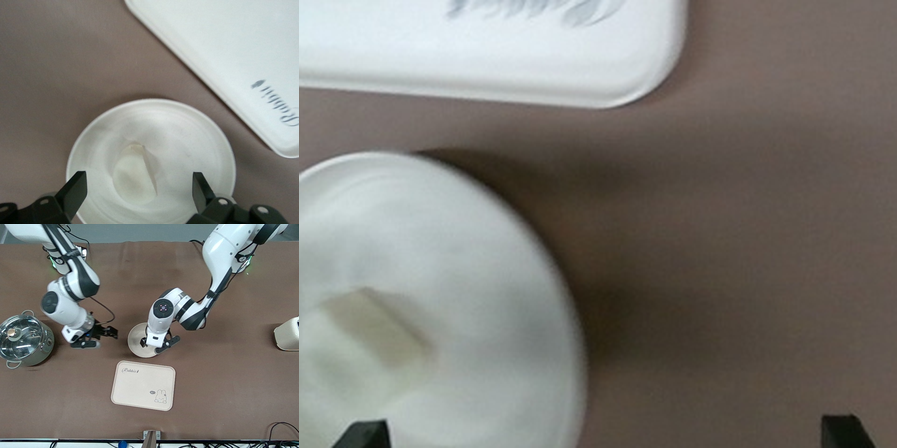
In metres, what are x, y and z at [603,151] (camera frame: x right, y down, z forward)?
(0.003, -0.034, 0.333)

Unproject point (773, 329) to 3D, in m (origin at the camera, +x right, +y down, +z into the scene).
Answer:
(0.078, 0.047, 0.323)

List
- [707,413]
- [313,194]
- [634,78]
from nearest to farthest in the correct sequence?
[634,78]
[707,413]
[313,194]

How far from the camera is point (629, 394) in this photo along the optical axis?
35.6 cm

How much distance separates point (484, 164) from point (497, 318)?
7.4 cm

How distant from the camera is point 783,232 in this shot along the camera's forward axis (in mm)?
311

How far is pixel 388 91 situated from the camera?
36.4 cm

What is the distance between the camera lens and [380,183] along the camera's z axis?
1.172 feet

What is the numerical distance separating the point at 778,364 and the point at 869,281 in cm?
5.6

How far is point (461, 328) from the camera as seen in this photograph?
36.6cm

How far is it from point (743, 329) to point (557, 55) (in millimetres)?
149

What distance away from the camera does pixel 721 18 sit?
300 mm

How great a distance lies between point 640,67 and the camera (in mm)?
312

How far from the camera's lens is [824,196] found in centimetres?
30.1

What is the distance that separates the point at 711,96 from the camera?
0.310m

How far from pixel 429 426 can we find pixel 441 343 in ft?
0.152

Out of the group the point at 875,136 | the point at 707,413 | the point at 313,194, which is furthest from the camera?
the point at 313,194

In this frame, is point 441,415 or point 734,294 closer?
point 734,294

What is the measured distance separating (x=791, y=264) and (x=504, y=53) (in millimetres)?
160

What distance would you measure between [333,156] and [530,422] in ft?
0.554

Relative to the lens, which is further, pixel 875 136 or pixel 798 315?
pixel 798 315

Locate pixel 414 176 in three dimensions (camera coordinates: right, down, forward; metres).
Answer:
(-0.085, -0.023, 0.349)

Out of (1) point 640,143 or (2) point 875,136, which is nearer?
(2) point 875,136
